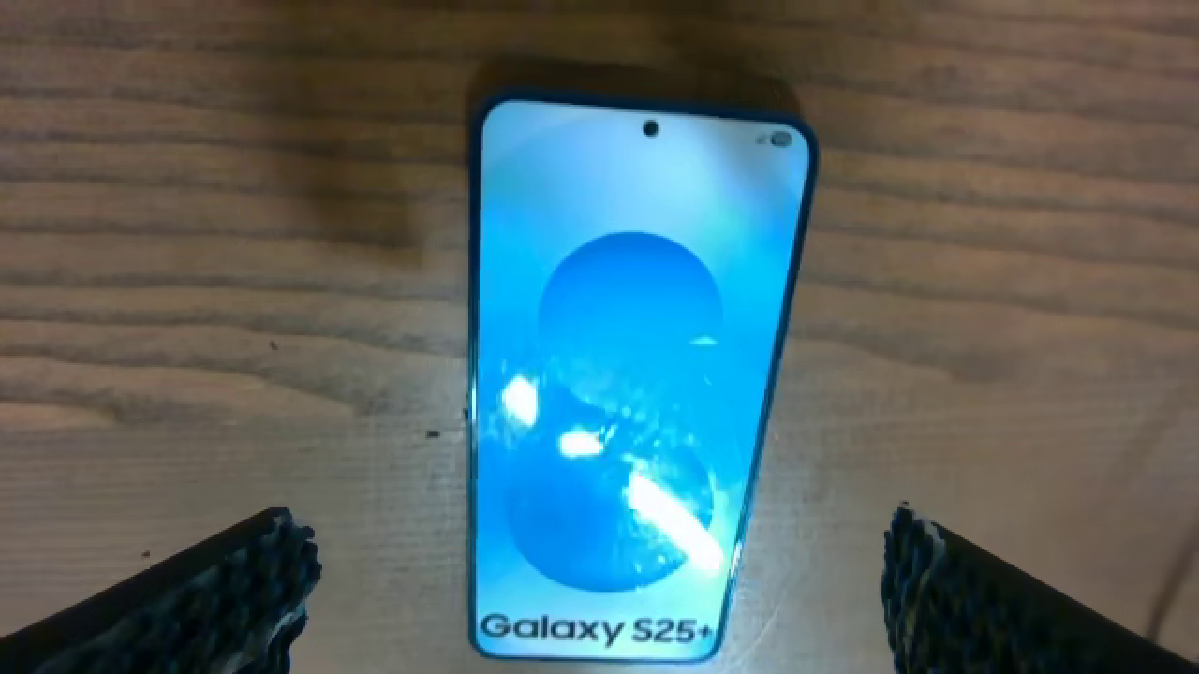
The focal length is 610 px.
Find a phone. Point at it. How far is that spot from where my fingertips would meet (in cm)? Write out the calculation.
Where the fingertips would meet: at (598, 553), depth: about 9.5 cm
Phone: at (639, 199), depth: about 13.2 cm
Ahead = object depth - fingertip depth = 13.2 - 9.5 = 3.7 cm
Right of the fingertips: about 0.9 cm
Down from the fingertips: about -6.4 cm
Distance = sqrt(ahead^2 + right^2 + down^2) = sqrt(3.7^2 + 0.9^2 + (-6.4)^2) = 7.4 cm
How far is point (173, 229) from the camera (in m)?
0.138
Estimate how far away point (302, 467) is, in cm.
16.1
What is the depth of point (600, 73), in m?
0.133
